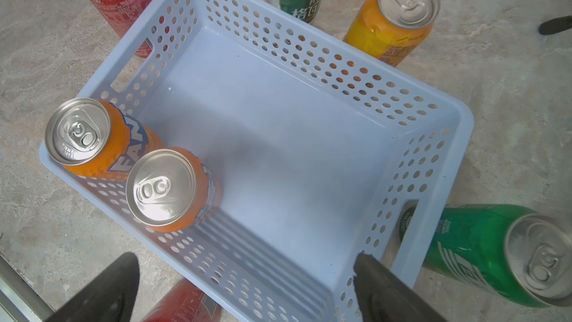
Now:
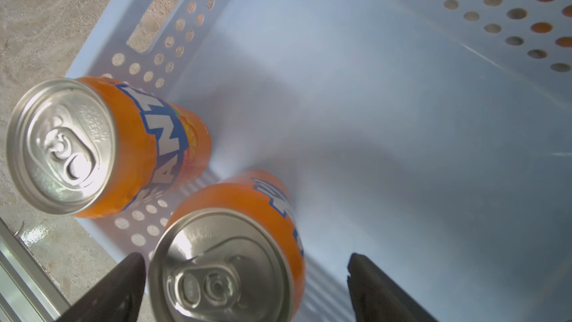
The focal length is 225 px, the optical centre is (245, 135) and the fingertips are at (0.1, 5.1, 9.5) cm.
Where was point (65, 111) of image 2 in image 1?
[81, 113]
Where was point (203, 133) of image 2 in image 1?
[158, 140]
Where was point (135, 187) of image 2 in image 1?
[117, 153]
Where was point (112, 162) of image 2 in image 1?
[107, 135]
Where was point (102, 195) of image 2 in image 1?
[100, 153]
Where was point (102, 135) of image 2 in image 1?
[102, 124]
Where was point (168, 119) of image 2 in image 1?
[136, 123]
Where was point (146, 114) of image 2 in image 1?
[124, 116]
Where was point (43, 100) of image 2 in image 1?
[69, 108]
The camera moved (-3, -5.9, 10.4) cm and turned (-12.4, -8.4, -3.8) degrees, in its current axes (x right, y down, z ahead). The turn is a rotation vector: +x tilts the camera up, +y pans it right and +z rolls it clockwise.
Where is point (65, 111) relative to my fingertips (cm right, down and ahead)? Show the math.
In image 1: (81, 113)
Lens distortion: small
Corrected for the turn = (81, 113) rotated by (12.4, 8.4, 3.8) degrees = (124, 57)
Shift in x = 124 - 65 = 59 px
Pixels from centre = 124 - 245 = -121 px
Depth = (focal length × move right - pixels from centre × move ahead) / shift = (225 × (-3) - (-121) × 10.4) / 59 = (-675 - (-1258.4)) / 59 = 583.4 / 59 = 9.9 cm
Right of the camera = (x - centre x) × depth / focal length = (65 - 245) × 9.9 / 225 = -7.9 cm
Down from the camera = (y - centre y) × depth / focal length = (111 - 135) × 9.9 / 225 = -1.1 cm
From the fingertips = (right, down, depth) - fingertips = (-7.9, -1.1, 9.9) - (0.1, 5.1, 9.5) = (-8.0, -6.2, 0.4) cm
If I closed now, would that point be between the fingertips? no
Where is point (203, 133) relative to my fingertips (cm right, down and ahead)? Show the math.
In image 1: (158, 140)
Lens distortion: small
Corrected for the turn = (158, 140) rotated by (12.4, 8.4, 3.8) degrees = (194, 87)
Shift in y = 87 - 133 = -46 px
Pixels from centre = 87 - 135 = -48 px
Depth = (focal length × move down - pixels from centre × move ahead) / shift = (225 × (-5.9) - (-48) × 10.4) / (-46) = (-1327.5 - (-499.2)) / (-46) = -828.3 / (-46) = 18.0 cm
Right of the camera = (x - centre x) × depth / focal length = (203 - 245) × 18.0 / 225 = -3.4 cm
Down from the camera = (y - centre y) × depth / focal length = (133 - 135) × 18.0 / 225 = -0.2 cm
From the fingertips = (right, down, depth) - fingertips = (-3.4, -0.2, 18.0) - (0.1, 5.1, 9.5) = (-3.5, -5.3, 8.5) cm
If I closed now, would that point be between the fingertips? no
